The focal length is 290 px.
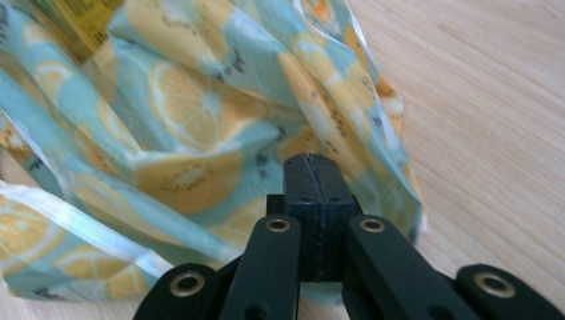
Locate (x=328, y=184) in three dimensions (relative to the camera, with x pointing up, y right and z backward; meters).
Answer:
(-0.007, 0.014, -0.087)

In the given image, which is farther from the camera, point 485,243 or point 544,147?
point 544,147

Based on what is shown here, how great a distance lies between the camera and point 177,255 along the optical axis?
0.102m

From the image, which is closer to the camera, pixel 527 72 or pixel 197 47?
pixel 197 47

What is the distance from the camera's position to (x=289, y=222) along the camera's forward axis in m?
0.072

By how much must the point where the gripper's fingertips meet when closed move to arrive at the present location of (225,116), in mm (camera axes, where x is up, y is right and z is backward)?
(27, -36, -28)

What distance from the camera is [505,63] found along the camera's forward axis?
17.5 cm

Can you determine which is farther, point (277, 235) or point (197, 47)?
point (197, 47)

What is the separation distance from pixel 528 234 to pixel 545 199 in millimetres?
21

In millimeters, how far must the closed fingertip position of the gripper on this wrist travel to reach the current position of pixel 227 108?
55

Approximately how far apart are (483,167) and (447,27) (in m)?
0.107

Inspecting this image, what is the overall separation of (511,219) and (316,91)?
109 mm

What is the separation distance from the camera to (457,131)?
0.505ft

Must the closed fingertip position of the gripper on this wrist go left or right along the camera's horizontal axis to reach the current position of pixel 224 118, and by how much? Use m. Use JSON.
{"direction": "left", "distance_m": 0.037}

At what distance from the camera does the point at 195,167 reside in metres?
0.133

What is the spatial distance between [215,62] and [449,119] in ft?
0.417

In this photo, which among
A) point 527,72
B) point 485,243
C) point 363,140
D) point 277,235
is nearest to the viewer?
point 277,235

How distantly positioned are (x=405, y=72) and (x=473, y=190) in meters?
0.080

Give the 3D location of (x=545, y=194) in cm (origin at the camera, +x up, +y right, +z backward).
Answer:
(-1.6, 12.3, -13.4)

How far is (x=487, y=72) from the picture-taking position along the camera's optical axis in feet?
0.566

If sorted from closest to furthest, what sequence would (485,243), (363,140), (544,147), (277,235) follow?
(277,235) → (363,140) → (485,243) → (544,147)

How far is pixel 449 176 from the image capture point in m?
0.142

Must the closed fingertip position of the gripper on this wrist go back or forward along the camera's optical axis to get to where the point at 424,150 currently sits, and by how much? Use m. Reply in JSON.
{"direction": "forward", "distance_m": 0.037}

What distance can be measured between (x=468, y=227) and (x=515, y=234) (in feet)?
0.063

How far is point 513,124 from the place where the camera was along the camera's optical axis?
0.154m

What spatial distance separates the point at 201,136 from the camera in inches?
5.40

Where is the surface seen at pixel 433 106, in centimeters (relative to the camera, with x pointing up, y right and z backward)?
(3.0, 8.6, -16.3)
